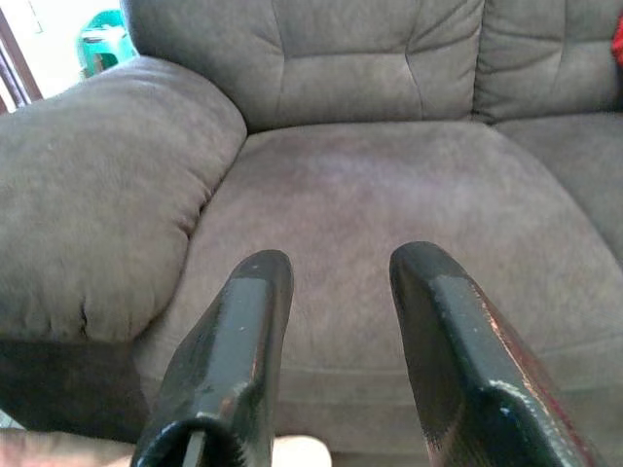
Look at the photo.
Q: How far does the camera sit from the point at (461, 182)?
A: Looks like 0.490 m.
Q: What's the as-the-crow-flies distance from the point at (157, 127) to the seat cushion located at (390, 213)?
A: They're about 0.306 m apart.
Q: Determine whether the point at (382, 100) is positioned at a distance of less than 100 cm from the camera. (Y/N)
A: Y
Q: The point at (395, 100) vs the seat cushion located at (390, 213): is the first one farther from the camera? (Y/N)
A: Y
